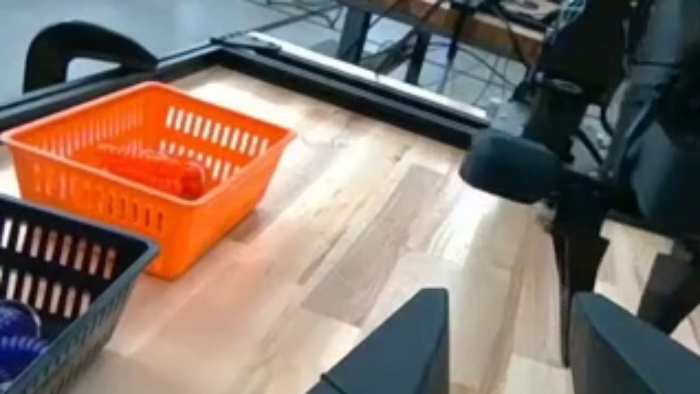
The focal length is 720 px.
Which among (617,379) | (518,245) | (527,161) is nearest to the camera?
(617,379)

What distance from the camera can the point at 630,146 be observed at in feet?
1.035

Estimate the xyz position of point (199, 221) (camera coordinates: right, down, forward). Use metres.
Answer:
(-0.081, 0.013, 0.409)

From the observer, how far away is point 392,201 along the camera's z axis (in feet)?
1.924

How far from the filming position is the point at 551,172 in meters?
0.321

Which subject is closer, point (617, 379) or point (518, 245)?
point (617, 379)

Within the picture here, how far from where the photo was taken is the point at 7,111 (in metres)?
0.548

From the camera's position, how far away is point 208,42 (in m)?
0.824

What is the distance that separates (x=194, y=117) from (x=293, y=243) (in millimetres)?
122

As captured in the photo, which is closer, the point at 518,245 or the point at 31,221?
the point at 31,221

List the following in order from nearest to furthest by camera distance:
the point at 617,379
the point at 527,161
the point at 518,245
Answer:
the point at 617,379
the point at 527,161
the point at 518,245

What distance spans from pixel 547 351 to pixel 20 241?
0.959ft

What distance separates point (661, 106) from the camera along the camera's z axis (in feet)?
1.007

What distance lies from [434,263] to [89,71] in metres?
0.378

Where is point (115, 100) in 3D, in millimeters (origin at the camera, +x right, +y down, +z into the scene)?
(-152, -64, 500)

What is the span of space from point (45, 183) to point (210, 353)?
0.129 m

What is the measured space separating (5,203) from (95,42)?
1.105 ft

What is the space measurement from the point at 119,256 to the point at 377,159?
351 mm

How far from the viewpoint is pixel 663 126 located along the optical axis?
29.1cm

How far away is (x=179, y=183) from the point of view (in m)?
0.482

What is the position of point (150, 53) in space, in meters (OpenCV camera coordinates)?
(-0.172, -0.127, 0.666)

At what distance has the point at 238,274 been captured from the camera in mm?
437
